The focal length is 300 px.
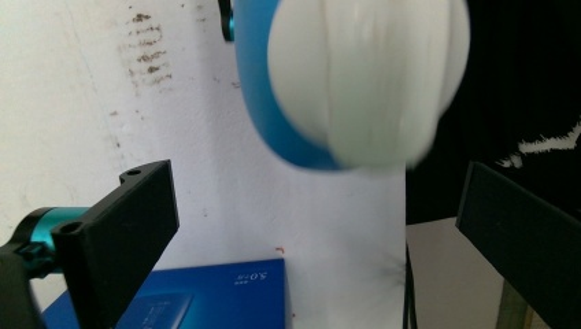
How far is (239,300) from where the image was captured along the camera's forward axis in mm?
286

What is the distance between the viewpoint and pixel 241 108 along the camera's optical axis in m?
0.30

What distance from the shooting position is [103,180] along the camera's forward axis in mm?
315

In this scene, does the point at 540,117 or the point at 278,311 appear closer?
the point at 278,311

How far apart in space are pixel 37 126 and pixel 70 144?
0.03 meters

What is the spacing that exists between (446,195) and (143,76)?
1.348 ft

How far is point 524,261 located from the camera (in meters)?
0.08

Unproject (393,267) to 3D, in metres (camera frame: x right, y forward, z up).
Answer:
(0.126, 0.361, -0.126)

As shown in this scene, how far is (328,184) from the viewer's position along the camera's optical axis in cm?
32.5

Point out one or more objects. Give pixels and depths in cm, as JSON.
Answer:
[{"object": "blue box", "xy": [206, 298], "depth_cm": 29.5}]

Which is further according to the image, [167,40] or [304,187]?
[304,187]

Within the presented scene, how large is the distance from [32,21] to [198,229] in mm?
251

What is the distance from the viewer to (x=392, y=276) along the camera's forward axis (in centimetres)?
36.5

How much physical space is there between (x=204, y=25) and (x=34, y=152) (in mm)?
220

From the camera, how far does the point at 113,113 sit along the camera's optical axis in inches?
11.62

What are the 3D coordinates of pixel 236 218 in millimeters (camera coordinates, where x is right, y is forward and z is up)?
(-61, 333, -60)

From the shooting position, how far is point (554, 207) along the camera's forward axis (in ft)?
0.22

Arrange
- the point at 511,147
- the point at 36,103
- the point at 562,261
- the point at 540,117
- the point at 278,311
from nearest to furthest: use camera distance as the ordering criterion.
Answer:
the point at 562,261 → the point at 278,311 → the point at 36,103 → the point at 540,117 → the point at 511,147
